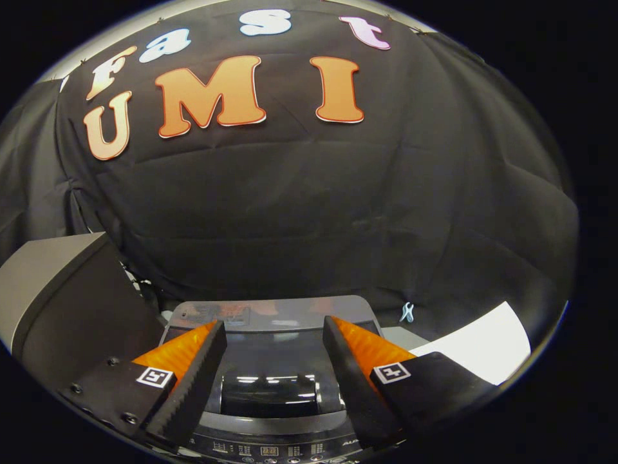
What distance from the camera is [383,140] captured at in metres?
0.622

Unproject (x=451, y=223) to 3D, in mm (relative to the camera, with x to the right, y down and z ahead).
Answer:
(649, -52, 792)

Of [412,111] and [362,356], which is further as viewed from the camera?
[412,111]

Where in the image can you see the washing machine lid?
(268, 386)

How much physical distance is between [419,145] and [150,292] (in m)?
1.701

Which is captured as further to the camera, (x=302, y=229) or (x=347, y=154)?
(x=302, y=229)

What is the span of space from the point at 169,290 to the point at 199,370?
4.015ft

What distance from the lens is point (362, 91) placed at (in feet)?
1.750

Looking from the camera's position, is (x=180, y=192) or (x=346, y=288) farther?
(x=346, y=288)

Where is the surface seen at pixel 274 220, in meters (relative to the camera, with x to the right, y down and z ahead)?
(-0.120, -0.049, 0.736)

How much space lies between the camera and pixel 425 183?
0.711m

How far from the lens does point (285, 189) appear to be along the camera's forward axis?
0.680m

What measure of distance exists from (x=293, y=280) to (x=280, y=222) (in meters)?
0.331

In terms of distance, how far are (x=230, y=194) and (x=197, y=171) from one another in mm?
156

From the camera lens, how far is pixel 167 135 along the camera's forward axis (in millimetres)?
534

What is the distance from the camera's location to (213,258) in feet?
2.703

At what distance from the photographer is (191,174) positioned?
0.626 metres

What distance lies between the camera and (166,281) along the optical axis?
95.4 centimetres
